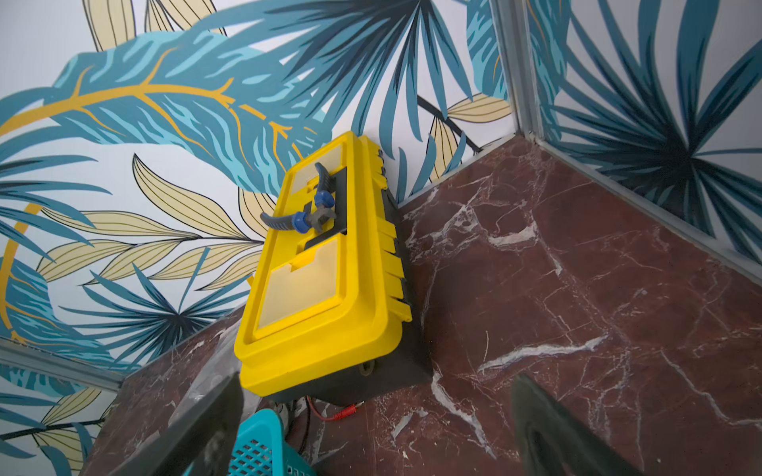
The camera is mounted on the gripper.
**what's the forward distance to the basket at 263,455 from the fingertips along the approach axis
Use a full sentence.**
Measured along the approach axis, the fingertips are short of the basket at 263,455 by 10.7 cm.

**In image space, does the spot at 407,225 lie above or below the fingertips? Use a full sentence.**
The spot at 407,225 appears above the fingertips in the photo.

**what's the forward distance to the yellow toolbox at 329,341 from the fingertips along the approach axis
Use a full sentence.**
Measured along the approach axis, the fingertips are short of the yellow toolbox at 329,341 by 10.3 cm.

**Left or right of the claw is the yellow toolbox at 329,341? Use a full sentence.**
The lateral correction needed for the yellow toolbox at 329,341 is to the left.

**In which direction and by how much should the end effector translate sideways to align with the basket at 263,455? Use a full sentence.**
To line the gripper up with the basket at 263,455, it needs to move 13.0 cm left.

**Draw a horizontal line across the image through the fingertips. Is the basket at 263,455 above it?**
No.

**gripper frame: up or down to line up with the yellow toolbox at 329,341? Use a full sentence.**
For pointing at the yellow toolbox at 329,341, the required vertical shift in the tool frame is down.

